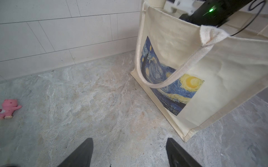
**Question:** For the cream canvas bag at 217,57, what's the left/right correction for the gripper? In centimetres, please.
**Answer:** right 14.2cm

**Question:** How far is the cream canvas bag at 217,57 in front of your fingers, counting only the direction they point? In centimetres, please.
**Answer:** 9.4cm

